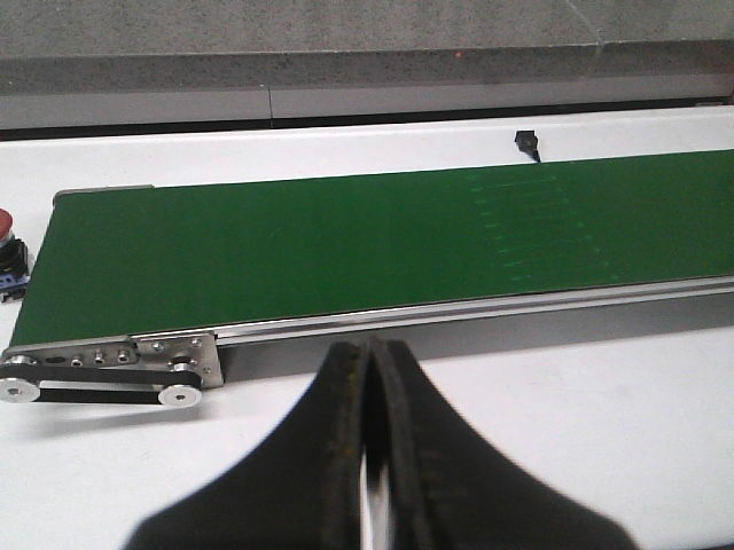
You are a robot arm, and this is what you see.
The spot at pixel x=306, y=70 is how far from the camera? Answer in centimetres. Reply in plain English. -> The distance from the camera to the spot at pixel x=306, y=70 is 60.4 centimetres.
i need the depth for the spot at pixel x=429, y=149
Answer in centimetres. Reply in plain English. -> In camera coordinates, the spot at pixel x=429, y=149 has a depth of 63.9 centimetres.
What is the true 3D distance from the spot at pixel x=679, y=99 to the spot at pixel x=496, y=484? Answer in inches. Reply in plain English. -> In the real scene, the spot at pixel x=679, y=99 and the spot at pixel x=496, y=484 are separated by 31.0 inches, point to point.
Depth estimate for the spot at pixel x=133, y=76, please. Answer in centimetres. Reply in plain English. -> The spot at pixel x=133, y=76 has a depth from the camera of 58.8 centimetres.
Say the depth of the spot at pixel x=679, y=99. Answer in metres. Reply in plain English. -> From where the picture was taken, the spot at pixel x=679, y=99 is about 0.721 metres away.
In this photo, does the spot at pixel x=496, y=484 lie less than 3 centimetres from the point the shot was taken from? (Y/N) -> N
